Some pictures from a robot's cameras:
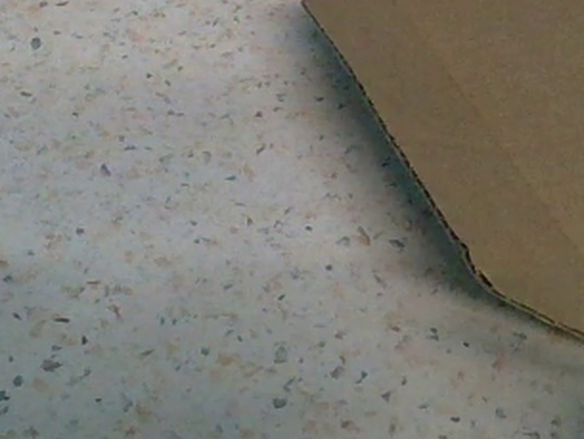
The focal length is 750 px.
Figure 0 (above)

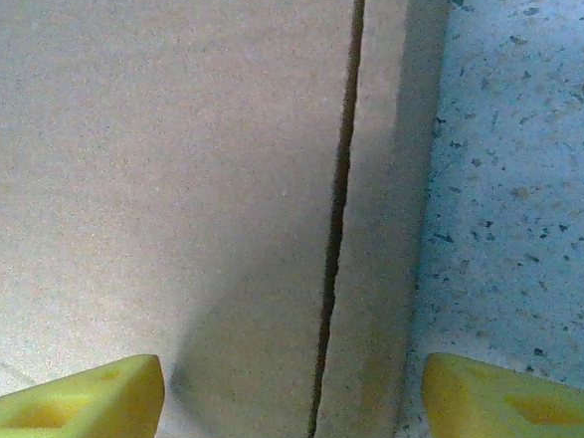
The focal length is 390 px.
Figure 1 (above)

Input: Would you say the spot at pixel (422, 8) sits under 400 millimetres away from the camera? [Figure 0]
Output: Yes
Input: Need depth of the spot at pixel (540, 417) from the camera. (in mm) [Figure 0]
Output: It's 184 millimetres away.
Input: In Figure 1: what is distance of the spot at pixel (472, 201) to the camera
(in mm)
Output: Somewhere near 110 millimetres.
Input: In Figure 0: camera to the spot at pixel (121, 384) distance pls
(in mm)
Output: Roughly 174 millimetres from the viewpoint.
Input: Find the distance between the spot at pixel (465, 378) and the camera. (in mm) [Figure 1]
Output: 74 millimetres from the camera.
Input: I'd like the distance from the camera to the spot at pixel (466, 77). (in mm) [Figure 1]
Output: Estimated at 112 millimetres.
